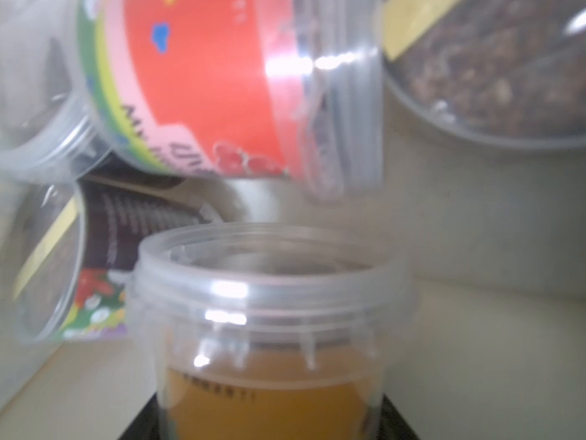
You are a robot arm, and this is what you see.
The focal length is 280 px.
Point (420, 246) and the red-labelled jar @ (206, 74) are 91 mm apart.
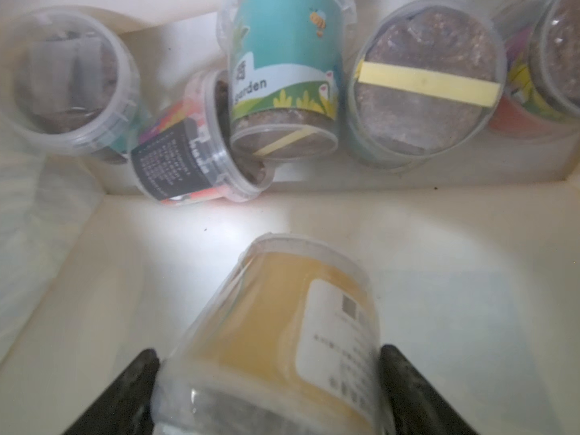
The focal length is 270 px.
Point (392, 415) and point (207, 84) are 145 mm apart.
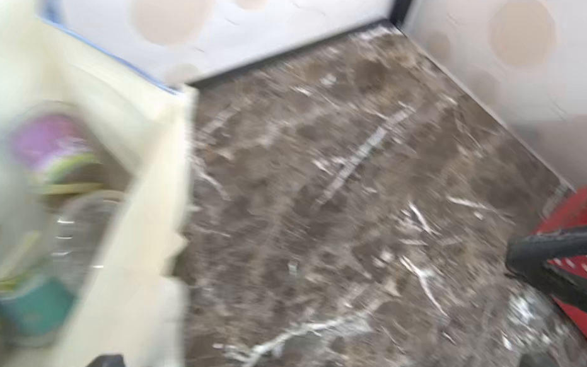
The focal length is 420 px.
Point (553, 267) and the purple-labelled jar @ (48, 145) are 366 mm apart.
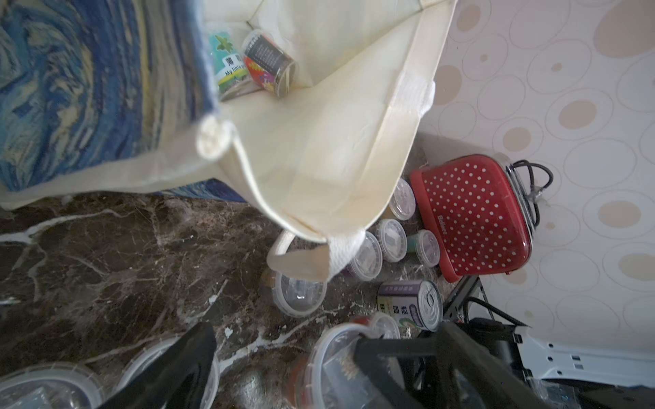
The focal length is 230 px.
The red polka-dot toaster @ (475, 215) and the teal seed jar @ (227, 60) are 528 mm apart.
